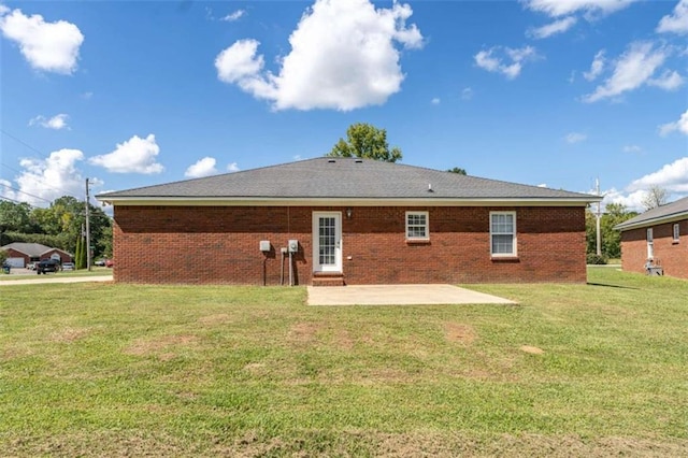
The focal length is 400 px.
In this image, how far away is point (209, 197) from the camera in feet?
40.5

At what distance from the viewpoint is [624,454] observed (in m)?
3.01

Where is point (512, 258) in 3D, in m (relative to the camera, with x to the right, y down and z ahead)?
(5.66, 0.99, 13.55)

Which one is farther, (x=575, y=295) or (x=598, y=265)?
(x=598, y=265)

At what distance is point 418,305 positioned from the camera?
27.6 ft

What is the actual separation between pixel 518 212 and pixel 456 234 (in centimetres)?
232

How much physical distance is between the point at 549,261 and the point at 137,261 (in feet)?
44.2

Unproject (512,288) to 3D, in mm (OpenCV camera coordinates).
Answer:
(4953, 1756, 11859)

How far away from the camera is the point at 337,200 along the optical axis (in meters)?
12.8

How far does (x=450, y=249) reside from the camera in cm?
1338

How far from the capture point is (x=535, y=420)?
352cm

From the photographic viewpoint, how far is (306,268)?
12883 millimetres

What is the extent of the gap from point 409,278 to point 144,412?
10.4 m

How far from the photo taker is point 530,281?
1362 centimetres

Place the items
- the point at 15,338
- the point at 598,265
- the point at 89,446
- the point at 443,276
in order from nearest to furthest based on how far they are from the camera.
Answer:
the point at 89,446 < the point at 15,338 < the point at 443,276 < the point at 598,265

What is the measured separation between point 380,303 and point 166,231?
7537 mm

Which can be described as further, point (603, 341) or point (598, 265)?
point (598, 265)

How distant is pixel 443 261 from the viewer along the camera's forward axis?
13.3 meters

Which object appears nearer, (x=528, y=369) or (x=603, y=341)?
(x=528, y=369)

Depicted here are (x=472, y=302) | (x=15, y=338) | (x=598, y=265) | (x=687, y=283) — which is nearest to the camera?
(x=15, y=338)

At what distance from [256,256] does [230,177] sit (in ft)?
11.3

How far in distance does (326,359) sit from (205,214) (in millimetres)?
8871

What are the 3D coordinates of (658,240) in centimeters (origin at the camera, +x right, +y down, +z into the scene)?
(1645, 59, 2108)
